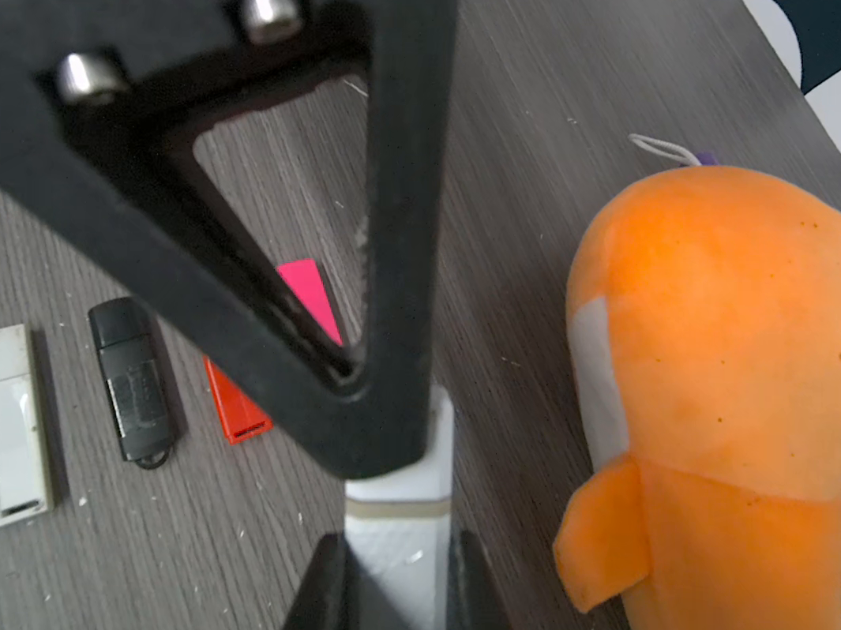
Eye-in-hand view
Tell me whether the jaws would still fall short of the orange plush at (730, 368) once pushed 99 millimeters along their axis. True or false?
false
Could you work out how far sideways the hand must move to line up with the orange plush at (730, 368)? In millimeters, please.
right: 98
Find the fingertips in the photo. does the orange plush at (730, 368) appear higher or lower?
higher
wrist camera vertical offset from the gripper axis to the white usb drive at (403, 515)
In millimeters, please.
up: 12
